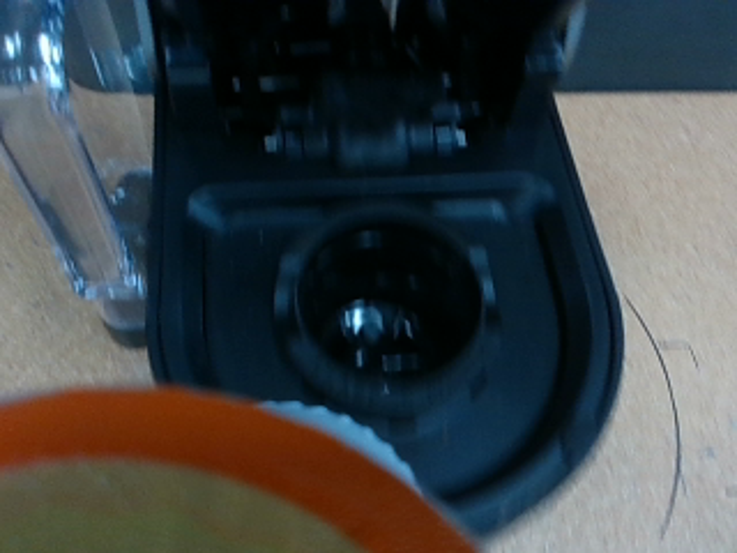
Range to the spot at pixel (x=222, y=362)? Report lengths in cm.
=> 17.4 cm
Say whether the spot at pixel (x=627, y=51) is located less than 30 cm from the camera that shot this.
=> no
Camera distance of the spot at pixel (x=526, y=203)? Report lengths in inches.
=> 8.1 in
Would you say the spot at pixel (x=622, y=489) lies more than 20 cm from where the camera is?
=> yes
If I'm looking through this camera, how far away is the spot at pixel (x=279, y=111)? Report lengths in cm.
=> 19.1 cm
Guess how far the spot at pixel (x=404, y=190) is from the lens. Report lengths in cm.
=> 19.7 cm
